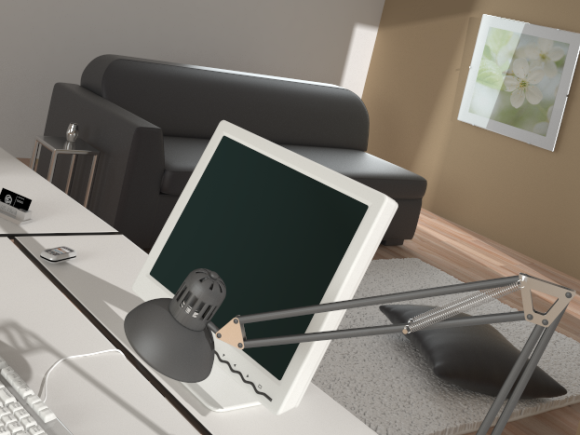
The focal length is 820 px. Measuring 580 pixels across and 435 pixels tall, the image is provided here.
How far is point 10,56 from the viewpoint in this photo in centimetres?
485

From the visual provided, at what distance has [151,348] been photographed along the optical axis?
111 centimetres

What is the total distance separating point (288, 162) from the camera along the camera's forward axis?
1.50 meters

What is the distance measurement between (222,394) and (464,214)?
4979mm

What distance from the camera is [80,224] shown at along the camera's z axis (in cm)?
217

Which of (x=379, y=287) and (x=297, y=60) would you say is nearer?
(x=379, y=287)

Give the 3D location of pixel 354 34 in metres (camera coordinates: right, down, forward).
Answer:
(0.54, -1.49, 6.67)

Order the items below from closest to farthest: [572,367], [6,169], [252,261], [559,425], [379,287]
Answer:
[252,261], [6,169], [559,425], [572,367], [379,287]

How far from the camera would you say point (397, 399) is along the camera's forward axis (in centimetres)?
324

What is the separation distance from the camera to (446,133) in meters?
6.36

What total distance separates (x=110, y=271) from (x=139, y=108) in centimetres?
260

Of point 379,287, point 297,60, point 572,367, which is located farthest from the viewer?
point 297,60

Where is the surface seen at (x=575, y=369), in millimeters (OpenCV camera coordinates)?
(1286, 665, 3992)

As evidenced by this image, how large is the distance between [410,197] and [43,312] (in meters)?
3.73

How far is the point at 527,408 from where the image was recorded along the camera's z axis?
3459 millimetres

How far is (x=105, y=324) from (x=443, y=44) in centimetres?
518

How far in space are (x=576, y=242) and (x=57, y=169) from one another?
3403 mm

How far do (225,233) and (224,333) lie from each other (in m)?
0.43

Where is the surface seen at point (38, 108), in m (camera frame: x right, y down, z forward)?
(-1.60, -0.68, 5.11)

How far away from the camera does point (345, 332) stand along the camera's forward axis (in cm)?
108

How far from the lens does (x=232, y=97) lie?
15.9ft

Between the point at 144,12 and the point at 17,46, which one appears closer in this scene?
the point at 17,46

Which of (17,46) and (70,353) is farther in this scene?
(17,46)
